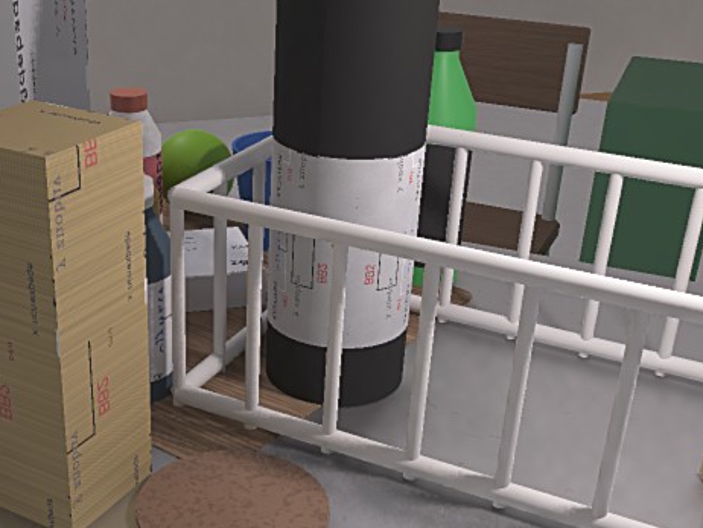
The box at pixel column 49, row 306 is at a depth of 44.6 centimeters.
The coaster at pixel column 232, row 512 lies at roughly 51.6 centimeters from the camera.
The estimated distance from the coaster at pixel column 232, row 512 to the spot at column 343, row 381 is 12.9 centimeters.
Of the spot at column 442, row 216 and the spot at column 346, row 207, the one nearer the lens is the spot at column 346, row 207.
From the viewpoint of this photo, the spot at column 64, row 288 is 44.6 centimeters away.
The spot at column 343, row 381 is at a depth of 61.9 centimeters.
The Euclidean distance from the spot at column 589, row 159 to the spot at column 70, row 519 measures 37.8 centimeters.
